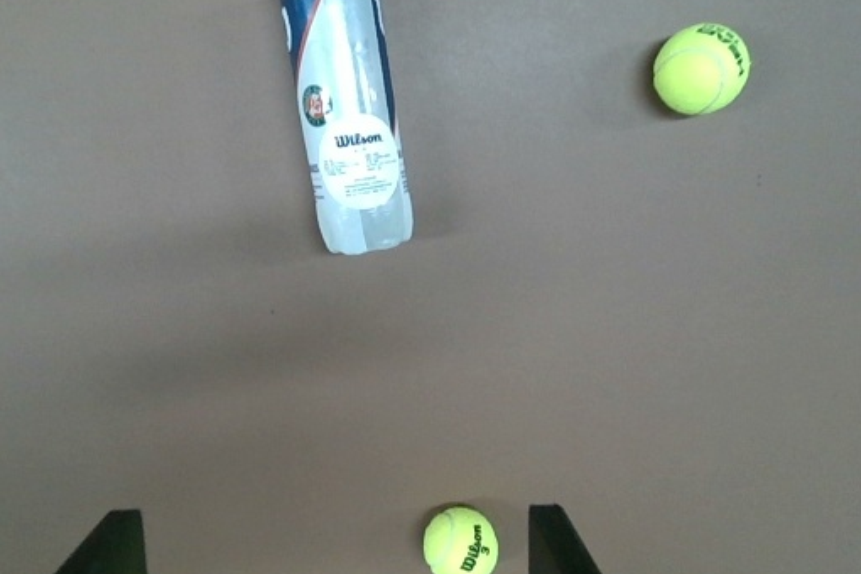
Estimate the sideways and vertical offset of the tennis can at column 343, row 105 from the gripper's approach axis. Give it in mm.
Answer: left: 13mm / up: 148mm
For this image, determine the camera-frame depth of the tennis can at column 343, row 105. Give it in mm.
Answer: 474mm
